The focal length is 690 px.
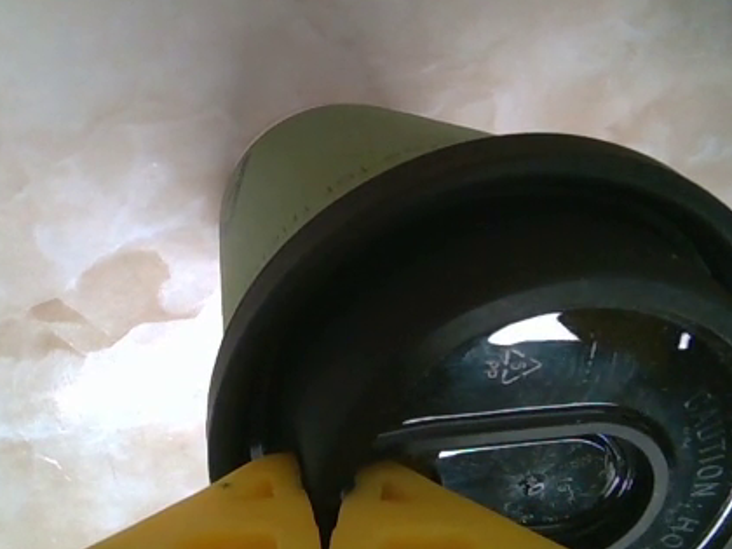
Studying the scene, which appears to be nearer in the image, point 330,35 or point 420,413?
point 420,413

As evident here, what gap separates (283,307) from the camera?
8.5 cm

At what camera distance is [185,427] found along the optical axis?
21.8 centimetres

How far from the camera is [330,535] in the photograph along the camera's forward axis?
76 mm

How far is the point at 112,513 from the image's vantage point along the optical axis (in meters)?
0.222

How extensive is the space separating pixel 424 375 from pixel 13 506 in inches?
7.37

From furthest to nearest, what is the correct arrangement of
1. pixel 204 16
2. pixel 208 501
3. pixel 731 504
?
1. pixel 204 16
2. pixel 731 504
3. pixel 208 501

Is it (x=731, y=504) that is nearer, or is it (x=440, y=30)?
(x=731, y=504)

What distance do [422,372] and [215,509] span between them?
0.028m

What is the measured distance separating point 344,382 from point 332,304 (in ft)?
0.036

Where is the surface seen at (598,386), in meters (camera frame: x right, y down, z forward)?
(0.031, 0.015, 0.093)

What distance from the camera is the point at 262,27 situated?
177mm

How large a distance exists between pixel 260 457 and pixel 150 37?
119 millimetres

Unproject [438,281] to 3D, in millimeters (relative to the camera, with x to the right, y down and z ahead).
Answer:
(8, 1, 80)

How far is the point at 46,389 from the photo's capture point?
19.8cm

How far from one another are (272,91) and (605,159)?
0.385 feet

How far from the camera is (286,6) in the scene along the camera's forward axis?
0.176 m

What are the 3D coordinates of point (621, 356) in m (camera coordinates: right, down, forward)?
(0.033, 0.010, 0.091)

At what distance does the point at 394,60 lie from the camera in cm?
19.1

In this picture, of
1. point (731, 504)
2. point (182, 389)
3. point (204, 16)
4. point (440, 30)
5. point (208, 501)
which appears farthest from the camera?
point (182, 389)

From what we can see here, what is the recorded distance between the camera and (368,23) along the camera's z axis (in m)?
0.185

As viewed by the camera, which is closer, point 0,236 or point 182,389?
point 0,236
